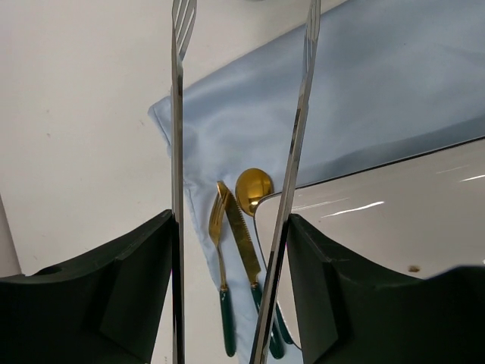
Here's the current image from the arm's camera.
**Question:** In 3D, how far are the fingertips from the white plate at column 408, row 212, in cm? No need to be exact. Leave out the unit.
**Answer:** 16

